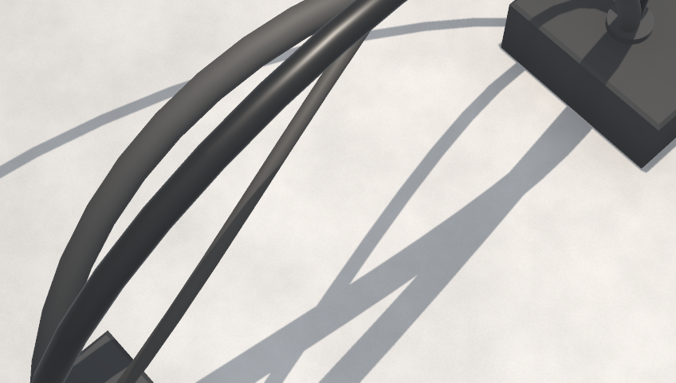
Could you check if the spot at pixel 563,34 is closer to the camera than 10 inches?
No
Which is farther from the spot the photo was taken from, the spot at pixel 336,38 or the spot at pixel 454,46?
spot at pixel 454,46
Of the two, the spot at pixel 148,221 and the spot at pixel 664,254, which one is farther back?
spot at pixel 664,254
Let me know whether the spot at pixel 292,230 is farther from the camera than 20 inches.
Yes
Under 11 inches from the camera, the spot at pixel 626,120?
No
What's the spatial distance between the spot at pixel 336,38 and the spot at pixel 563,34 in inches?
13.4
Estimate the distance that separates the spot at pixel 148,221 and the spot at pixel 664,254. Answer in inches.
15.3
